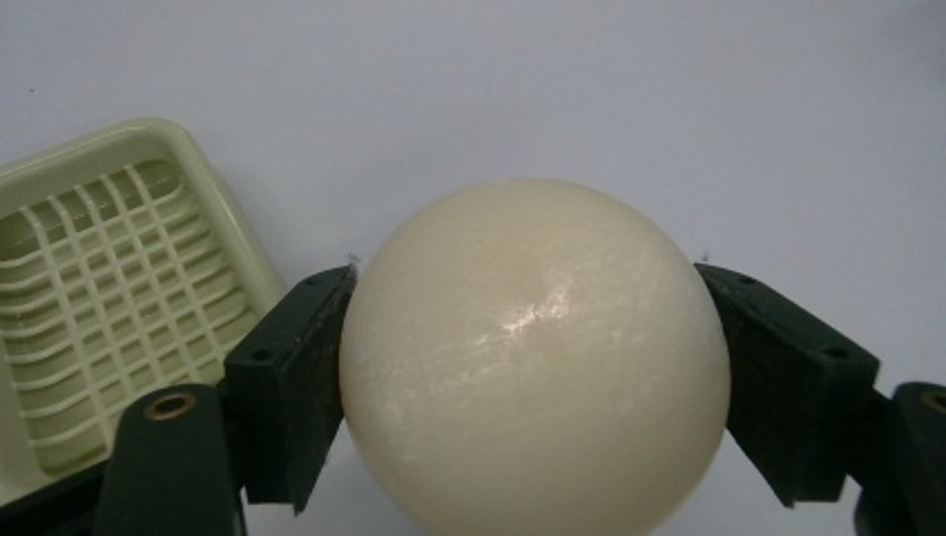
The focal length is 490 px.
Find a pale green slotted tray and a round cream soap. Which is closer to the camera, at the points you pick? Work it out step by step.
Pale green slotted tray: at (139, 282), depth: about 16.3 cm
Round cream soap: at (536, 360), depth: about 6.9 cm
Comparison: 6.9 < 16.3
Closer to the camera: round cream soap
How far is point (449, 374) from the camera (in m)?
0.070
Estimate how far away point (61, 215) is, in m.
0.173
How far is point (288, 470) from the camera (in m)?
0.068
